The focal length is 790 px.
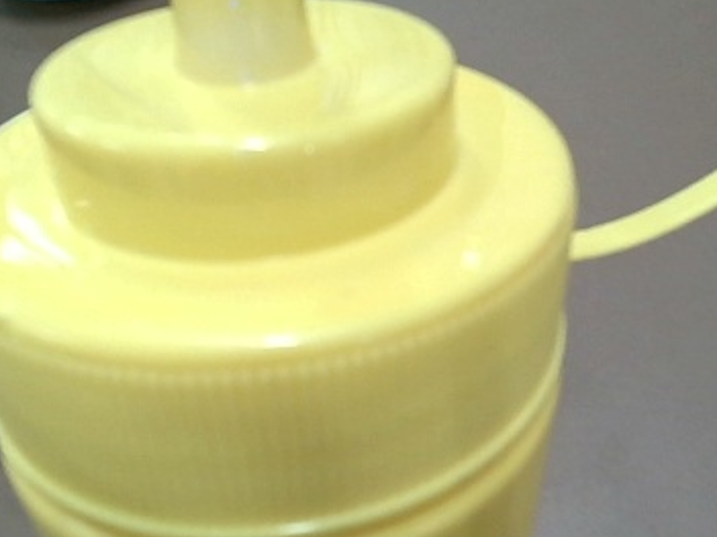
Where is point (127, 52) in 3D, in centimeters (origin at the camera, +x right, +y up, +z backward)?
(-2.3, 2.2, -8.2)

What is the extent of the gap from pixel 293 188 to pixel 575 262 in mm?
291

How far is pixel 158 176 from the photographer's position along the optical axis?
69 mm

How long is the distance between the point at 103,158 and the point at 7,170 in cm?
1.7

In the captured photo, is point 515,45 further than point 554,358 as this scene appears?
Yes

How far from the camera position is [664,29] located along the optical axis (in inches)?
16.11

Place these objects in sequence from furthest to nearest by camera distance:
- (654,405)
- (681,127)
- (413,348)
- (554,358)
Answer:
1. (681,127)
2. (654,405)
3. (554,358)
4. (413,348)

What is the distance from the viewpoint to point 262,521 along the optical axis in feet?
0.236

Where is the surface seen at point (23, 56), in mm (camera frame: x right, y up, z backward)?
(-199, 126, -488)

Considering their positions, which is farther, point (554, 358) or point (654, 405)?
point (654, 405)

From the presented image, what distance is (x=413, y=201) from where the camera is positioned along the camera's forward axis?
75mm

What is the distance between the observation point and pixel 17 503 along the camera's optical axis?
33.3 cm

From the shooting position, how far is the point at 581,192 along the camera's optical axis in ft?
1.196

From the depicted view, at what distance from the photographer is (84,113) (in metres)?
0.073

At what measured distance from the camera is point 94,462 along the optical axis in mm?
71

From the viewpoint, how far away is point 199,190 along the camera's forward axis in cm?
6.9

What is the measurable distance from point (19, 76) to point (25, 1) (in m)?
0.068

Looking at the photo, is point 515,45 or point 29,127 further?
point 515,45

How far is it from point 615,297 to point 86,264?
0.964ft

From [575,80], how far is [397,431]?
0.364 meters

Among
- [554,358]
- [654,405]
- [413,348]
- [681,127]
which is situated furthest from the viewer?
[681,127]

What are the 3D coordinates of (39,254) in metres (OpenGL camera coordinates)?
(-0.028, 0.001, -0.071)
